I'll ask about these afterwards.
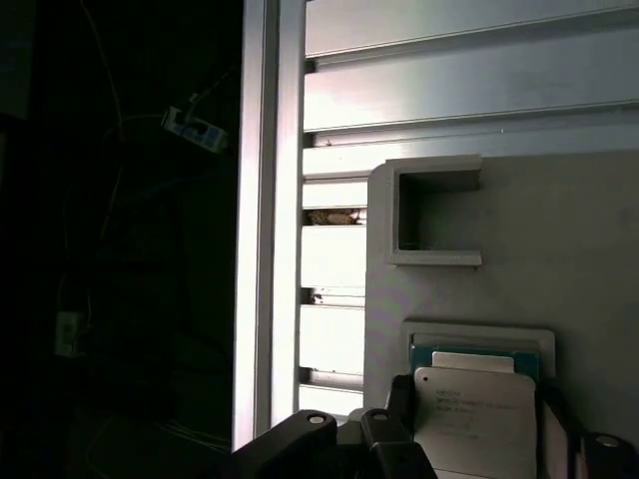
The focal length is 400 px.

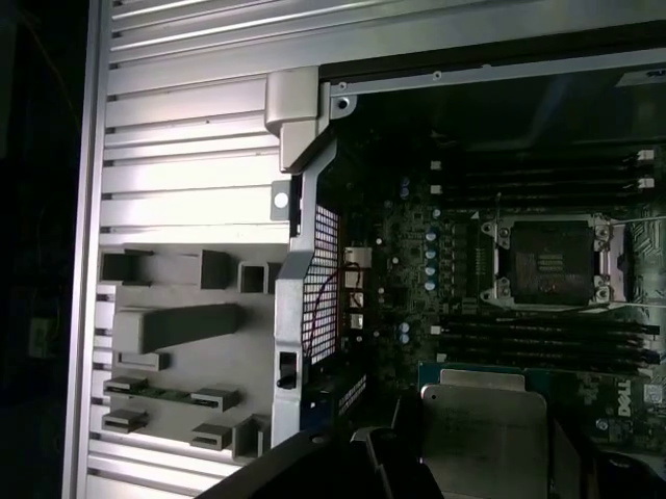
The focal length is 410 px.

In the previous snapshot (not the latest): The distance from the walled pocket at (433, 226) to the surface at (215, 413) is 106 cm.
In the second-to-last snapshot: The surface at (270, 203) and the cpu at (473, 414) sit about 13 cm from each other.
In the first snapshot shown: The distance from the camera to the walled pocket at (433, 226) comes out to 17 cm.
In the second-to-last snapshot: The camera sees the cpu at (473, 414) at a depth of 14 cm.
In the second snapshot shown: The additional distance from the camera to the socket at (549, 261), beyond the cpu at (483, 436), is 19 cm.
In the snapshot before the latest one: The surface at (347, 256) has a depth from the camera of 19 cm.
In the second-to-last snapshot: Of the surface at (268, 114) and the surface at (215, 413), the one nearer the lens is the surface at (268, 114).
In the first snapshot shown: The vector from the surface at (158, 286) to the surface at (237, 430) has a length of 104 cm.
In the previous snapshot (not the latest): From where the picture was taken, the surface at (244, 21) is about 21 cm away.
